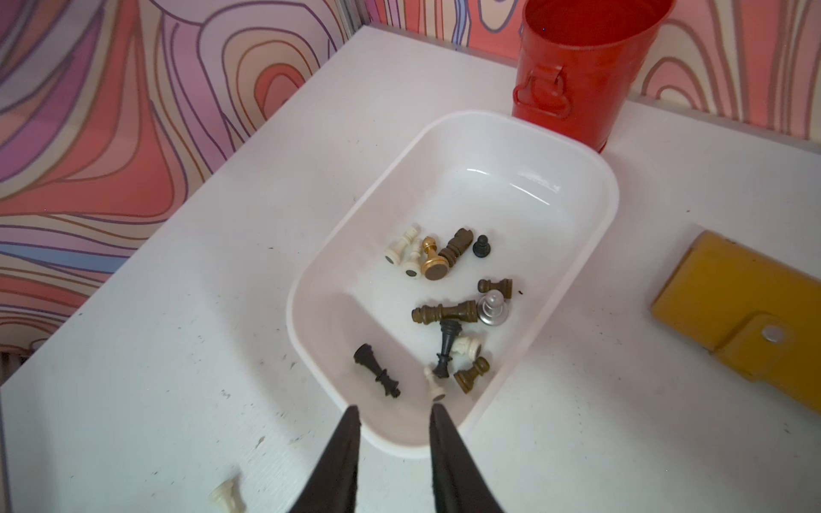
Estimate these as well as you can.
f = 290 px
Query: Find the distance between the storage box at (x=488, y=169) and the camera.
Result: Approximately 29.9 centimetres.
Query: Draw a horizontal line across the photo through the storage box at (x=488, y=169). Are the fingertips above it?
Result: No.
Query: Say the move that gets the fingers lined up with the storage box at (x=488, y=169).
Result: Go 9.3 centimetres to the right and 2.9 centimetres up.
